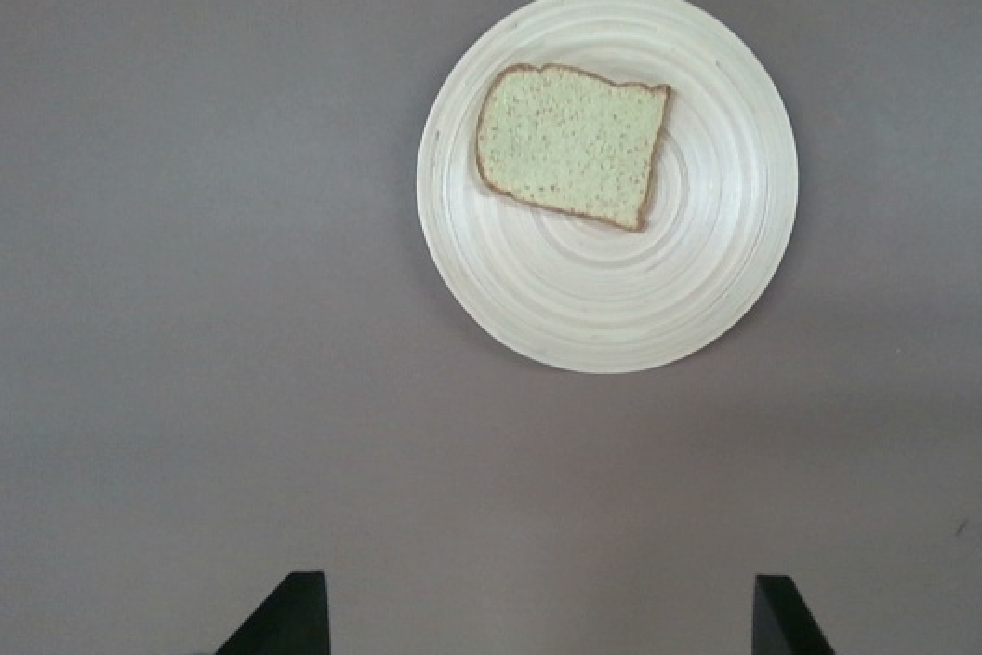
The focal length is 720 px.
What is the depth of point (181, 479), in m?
0.657
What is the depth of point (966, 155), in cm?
60.0
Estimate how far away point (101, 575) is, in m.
0.674
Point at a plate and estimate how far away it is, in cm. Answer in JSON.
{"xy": [583, 294], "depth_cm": 60.7}
